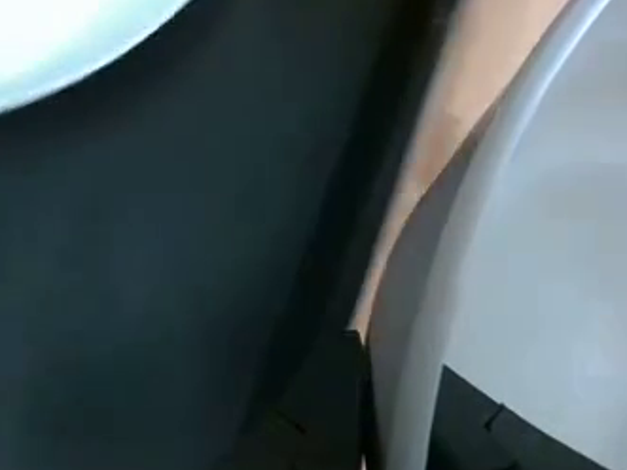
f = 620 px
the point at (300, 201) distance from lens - 231 millimeters.
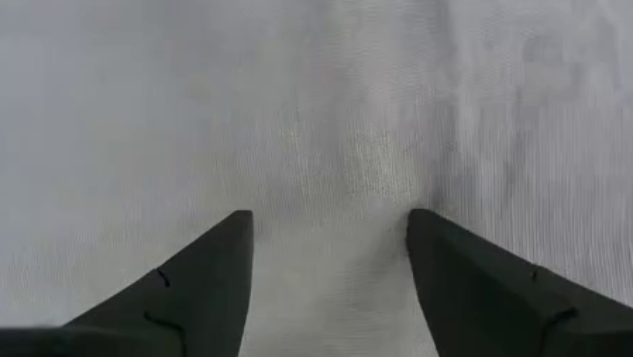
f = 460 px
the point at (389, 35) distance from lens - 98 millimeters.
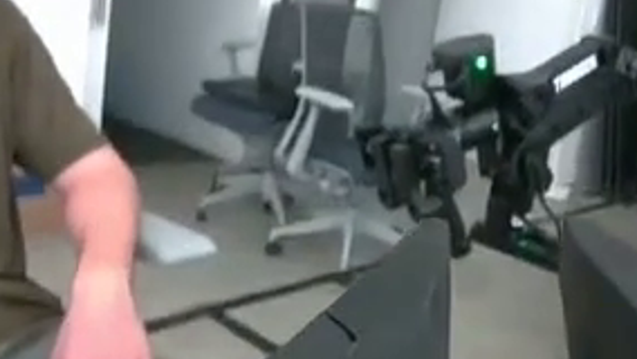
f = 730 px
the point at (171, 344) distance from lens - 2090 millimeters.
